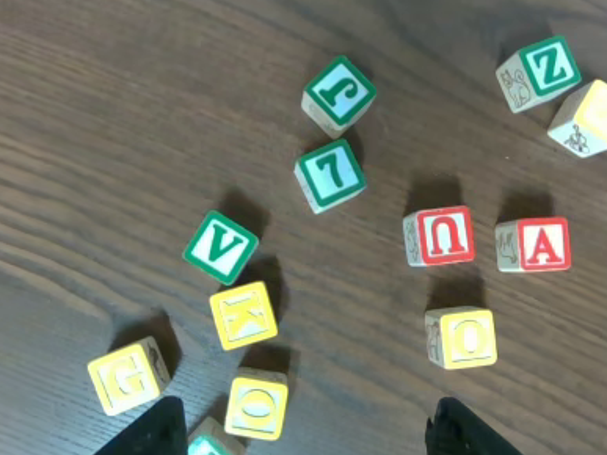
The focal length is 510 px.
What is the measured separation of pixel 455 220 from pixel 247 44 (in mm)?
162

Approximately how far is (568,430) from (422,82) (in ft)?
0.760

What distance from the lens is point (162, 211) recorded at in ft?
0.986

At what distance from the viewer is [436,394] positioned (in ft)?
0.989

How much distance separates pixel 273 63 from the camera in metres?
0.312

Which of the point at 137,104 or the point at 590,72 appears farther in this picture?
the point at 590,72

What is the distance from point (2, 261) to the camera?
29.2 centimetres

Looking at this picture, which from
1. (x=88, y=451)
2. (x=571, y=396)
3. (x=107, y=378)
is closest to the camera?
(x=107, y=378)

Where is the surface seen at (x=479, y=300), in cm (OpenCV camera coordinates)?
(10.7, 4.4, 30.8)

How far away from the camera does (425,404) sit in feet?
0.987

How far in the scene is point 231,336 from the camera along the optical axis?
268 millimetres

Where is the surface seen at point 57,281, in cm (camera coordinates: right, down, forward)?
(-14.3, 3.1, 29.3)

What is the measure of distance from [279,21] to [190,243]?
5.85 inches

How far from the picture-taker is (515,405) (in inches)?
11.97

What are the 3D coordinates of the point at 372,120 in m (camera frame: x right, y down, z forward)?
(0.042, -0.065, 0.313)

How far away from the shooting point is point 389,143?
0.313m

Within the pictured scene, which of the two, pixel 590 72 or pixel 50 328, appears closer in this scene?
pixel 50 328

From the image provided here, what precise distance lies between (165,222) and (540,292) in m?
0.231

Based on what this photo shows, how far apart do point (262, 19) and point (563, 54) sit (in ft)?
0.581

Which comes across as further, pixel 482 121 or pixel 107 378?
pixel 482 121

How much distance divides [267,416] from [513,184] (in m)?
0.202

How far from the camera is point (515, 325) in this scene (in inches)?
12.13

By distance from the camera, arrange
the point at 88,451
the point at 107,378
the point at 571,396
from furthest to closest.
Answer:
the point at 571,396
the point at 88,451
the point at 107,378
